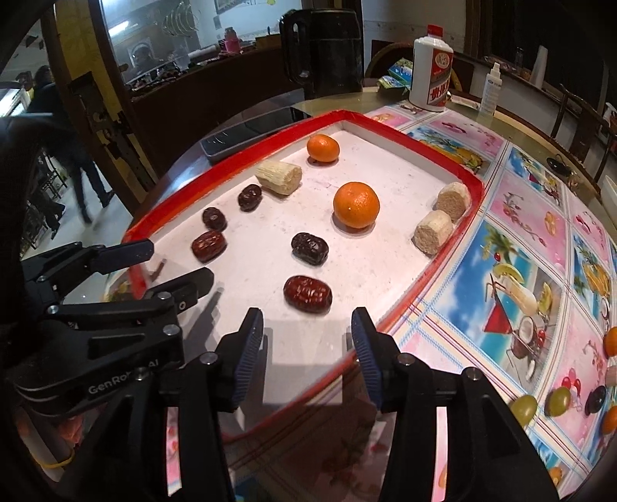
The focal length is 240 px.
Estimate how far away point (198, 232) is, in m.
0.203
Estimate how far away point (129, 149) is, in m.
0.829
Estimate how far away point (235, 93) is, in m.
0.973
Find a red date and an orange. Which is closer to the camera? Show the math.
Red date: at (305, 293), depth ≈ 14.4 cm
Orange: at (356, 202), depth ≈ 16.6 cm
Depths: 14.4 < 16.6
Answer: red date
